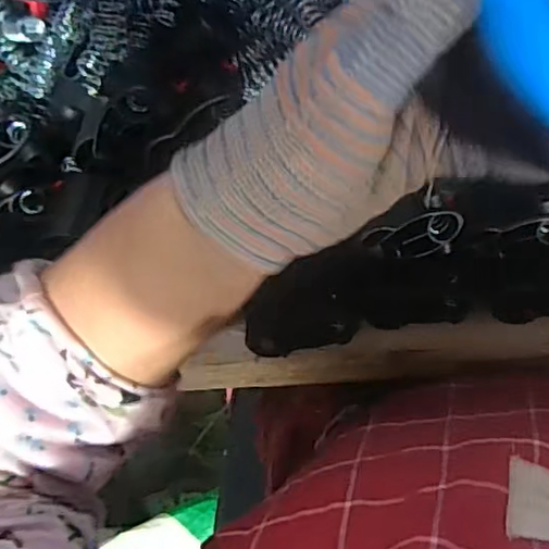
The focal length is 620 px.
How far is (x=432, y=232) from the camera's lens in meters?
0.33

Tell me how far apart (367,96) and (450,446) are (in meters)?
0.18

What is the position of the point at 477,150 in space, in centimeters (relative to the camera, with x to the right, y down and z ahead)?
(7.8, -4.8, 22.3)

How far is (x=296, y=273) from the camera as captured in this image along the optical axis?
352 millimetres

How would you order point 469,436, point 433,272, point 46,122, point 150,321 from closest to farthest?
point 150,321
point 469,436
point 433,272
point 46,122

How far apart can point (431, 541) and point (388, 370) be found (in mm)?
146

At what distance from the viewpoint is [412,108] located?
22.1cm

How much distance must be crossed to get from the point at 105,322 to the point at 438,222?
18.1 cm

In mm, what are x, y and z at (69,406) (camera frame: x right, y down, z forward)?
(-79, 51, 272)

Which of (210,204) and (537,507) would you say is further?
(537,507)

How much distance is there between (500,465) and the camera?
0.26 m

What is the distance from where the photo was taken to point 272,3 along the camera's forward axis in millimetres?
357

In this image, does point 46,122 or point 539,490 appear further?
point 46,122

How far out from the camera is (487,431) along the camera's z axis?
29.0cm

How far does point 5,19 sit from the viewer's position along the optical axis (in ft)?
1.28

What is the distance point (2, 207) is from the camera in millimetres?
383

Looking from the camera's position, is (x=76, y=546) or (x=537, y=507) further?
(x=76, y=546)

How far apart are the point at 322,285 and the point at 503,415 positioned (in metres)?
0.12

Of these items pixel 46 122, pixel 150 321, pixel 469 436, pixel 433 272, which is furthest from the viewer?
pixel 46 122

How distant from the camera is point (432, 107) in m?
0.22

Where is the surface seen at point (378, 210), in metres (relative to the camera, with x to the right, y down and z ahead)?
(0.042, -0.026, 0.237)

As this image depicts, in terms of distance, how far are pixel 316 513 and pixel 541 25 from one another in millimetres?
219

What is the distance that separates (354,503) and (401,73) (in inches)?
7.40
